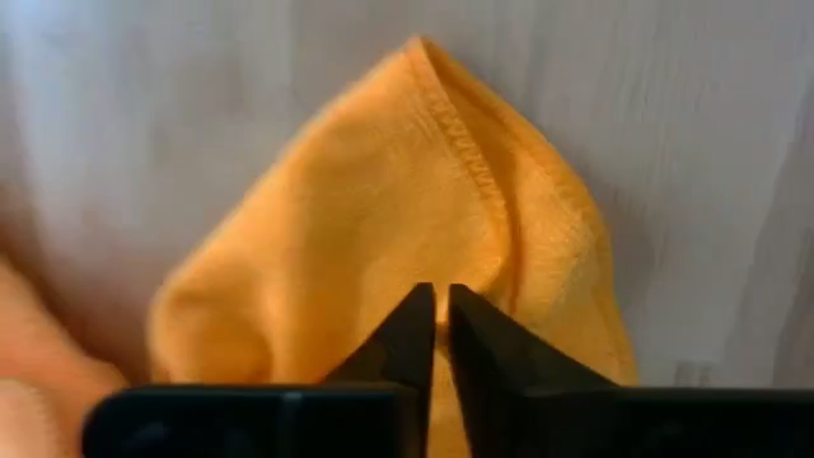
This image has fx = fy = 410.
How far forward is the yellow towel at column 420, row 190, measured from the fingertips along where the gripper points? 0.5 in forward.
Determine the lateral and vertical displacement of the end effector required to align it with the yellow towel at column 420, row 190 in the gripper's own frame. 0.3 in left, then 1.1 in up.
